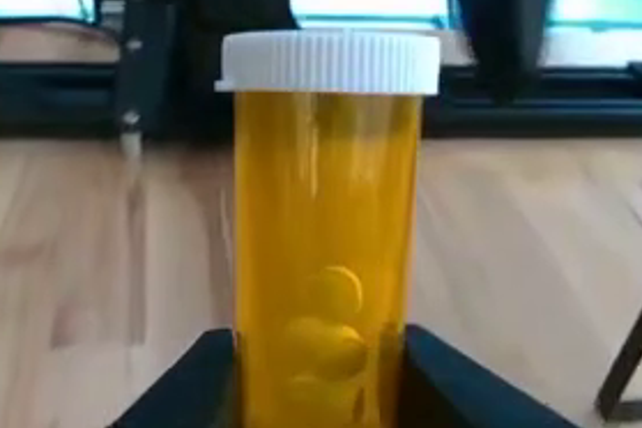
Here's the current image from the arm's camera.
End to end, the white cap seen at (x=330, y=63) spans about 3 centimeters.
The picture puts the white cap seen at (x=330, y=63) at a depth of 9 centimeters.
